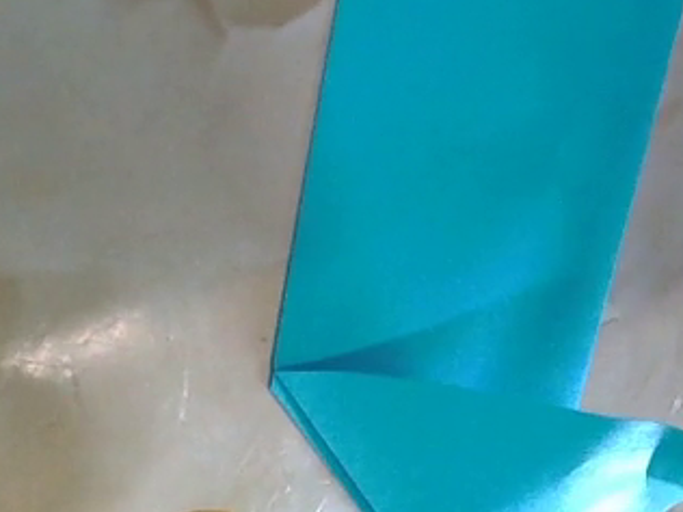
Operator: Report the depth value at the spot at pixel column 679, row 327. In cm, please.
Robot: 23.7 cm.
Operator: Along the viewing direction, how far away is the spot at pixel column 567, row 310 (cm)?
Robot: 17.8 cm.
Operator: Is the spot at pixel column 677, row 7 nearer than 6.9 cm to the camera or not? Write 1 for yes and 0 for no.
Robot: 0
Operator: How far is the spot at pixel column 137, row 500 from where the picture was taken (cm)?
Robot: 10.6 cm.
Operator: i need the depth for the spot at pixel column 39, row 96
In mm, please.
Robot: 81 mm.
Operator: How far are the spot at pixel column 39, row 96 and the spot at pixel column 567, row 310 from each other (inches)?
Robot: 4.9 in.
